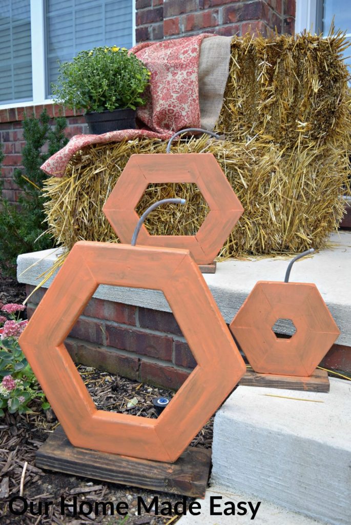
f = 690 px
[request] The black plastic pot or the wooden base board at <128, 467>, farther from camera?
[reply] The black plastic pot.
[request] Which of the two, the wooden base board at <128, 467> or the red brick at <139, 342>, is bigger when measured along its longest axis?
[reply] The wooden base board.
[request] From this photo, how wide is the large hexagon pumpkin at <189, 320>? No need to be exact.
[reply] 0.5 m.
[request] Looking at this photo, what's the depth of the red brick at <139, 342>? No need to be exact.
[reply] 2.0 m.
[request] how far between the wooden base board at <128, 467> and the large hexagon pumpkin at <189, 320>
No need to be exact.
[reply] 0.4 m.
